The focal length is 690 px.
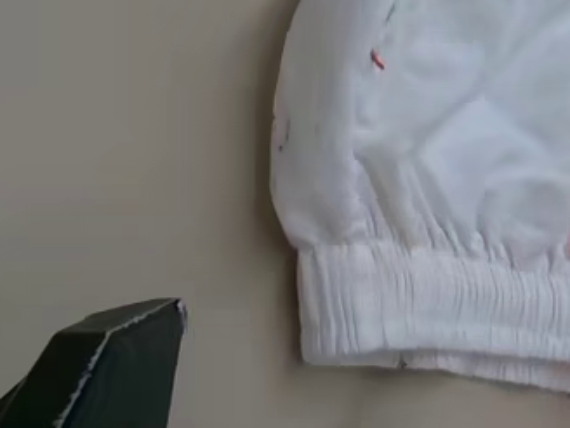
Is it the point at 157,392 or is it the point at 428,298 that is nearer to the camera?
the point at 157,392

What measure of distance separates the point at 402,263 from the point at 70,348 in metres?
0.095

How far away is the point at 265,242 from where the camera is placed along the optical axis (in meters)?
0.152

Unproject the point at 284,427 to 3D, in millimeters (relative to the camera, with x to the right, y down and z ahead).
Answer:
(0, 46, 146)

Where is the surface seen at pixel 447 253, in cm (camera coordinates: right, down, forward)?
(4.0, 1.0, 16.7)

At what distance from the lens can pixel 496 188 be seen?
0.178 m

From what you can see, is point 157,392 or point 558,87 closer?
point 157,392

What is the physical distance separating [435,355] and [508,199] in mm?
47

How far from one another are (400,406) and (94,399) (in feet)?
0.366

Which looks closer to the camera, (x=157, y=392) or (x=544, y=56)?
(x=157, y=392)

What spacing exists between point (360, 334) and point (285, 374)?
0.019m

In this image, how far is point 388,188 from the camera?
15.4cm

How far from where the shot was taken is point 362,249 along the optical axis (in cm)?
15.0

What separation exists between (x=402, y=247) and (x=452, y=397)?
0.047m

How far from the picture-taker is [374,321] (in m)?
0.150

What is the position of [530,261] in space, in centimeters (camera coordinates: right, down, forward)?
(6.9, 1.3, 18.8)

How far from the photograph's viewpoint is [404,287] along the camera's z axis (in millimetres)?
154

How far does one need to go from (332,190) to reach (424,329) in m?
0.040

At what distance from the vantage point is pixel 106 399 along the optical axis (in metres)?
0.070

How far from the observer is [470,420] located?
17.7cm

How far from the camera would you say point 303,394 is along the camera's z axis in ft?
0.492
